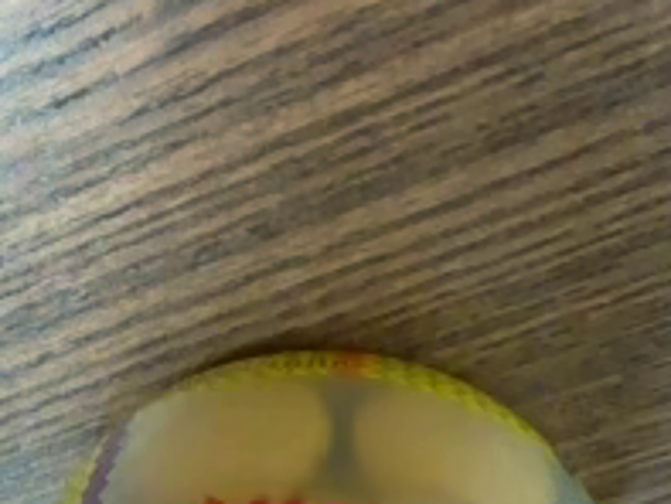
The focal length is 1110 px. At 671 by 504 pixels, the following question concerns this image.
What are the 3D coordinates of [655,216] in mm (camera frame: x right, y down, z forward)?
(28, -3, 97)

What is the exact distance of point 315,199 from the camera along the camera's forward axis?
0.099 metres

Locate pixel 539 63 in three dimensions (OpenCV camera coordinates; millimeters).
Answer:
(17, -15, 92)

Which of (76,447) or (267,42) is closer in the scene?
(267,42)

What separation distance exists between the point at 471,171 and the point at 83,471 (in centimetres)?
4.7

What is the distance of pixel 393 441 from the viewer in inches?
3.64

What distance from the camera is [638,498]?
111 mm

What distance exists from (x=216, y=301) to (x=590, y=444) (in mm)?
39

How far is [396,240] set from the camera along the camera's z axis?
10.0cm

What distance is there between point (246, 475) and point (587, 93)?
0.138ft

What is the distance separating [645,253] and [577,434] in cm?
2.0

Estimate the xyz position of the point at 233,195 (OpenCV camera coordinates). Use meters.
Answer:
(-0.009, -0.005, 0.099)

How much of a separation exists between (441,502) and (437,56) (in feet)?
0.119

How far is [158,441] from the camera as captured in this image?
0.098m

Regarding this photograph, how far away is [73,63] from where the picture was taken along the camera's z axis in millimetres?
95

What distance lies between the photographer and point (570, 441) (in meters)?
0.109

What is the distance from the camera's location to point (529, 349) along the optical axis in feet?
0.342

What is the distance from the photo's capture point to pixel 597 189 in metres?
0.097

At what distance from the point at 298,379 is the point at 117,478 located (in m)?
0.018
